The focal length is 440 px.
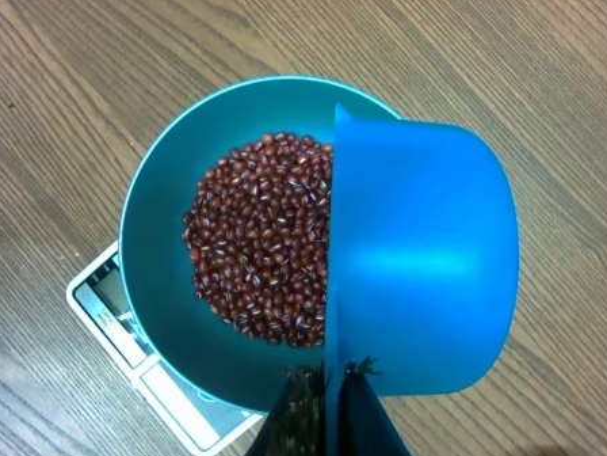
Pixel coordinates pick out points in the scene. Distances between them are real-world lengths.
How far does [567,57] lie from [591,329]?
0.668 feet

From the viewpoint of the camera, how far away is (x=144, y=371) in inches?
11.96

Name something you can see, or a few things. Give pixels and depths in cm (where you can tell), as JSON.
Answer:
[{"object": "small blue scoop", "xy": [424, 259]}, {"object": "beans", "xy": [260, 238], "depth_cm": 25.9}]

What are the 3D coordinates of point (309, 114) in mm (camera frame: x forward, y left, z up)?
(249, -4, 64)

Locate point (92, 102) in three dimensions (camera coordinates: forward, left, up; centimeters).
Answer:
(32.9, 15.1, 9.1)

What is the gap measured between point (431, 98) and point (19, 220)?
0.310m

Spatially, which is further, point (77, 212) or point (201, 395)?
point (77, 212)

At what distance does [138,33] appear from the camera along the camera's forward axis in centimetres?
33.0

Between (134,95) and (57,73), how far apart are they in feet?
0.190

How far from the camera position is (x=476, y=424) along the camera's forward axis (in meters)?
0.306

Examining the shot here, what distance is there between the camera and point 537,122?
0.313 meters

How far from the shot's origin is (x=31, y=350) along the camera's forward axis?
1.061 feet

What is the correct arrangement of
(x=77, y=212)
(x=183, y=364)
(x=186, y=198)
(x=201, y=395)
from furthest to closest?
(x=77, y=212), (x=201, y=395), (x=186, y=198), (x=183, y=364)

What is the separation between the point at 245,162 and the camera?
264mm

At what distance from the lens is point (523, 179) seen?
12.27 inches

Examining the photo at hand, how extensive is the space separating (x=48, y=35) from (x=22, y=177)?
0.342ft

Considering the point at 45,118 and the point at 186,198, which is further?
the point at 45,118

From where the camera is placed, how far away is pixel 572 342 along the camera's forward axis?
0.305m
